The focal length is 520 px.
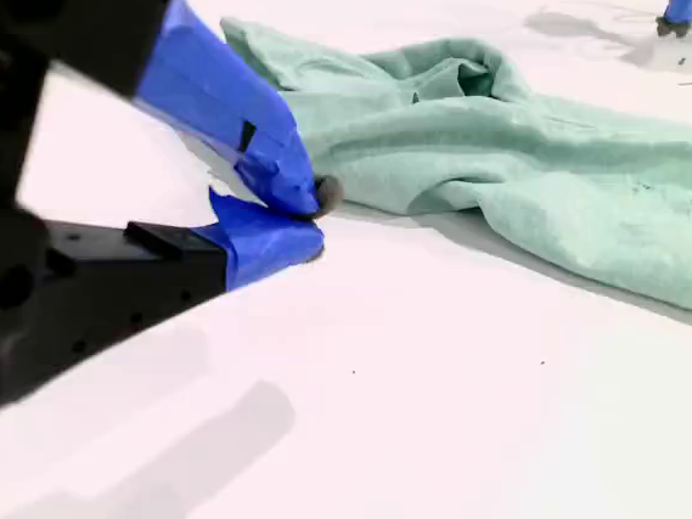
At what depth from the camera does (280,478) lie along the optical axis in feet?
0.458

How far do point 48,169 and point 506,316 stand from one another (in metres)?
0.243

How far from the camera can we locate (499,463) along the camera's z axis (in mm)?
141

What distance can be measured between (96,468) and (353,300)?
9.3 cm

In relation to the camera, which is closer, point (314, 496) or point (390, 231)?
point (314, 496)

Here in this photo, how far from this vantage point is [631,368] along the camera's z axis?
165 mm

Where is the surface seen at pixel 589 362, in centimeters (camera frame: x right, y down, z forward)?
(7.8, 3.6, 16.8)

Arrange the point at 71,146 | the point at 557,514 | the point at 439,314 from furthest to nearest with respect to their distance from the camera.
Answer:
the point at 71,146 → the point at 439,314 → the point at 557,514

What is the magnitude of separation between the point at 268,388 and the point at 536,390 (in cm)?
8.1

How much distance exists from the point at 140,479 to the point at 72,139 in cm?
24.4

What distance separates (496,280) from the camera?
0.658 feet

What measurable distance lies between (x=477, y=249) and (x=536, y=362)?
0.064m

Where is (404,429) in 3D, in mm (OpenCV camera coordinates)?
(17, 53, 150)

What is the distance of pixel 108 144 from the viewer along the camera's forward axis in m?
0.308

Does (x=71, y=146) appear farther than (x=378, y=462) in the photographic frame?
Yes

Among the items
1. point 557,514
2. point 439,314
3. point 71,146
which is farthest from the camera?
point 71,146

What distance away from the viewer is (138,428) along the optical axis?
0.154m

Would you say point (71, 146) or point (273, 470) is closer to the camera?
point (273, 470)

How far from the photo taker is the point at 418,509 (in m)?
0.132

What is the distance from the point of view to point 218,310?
7.55 inches

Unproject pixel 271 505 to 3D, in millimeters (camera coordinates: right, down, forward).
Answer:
(-18, 66, 134)

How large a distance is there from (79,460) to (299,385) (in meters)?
0.059

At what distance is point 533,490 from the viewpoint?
0.444 feet
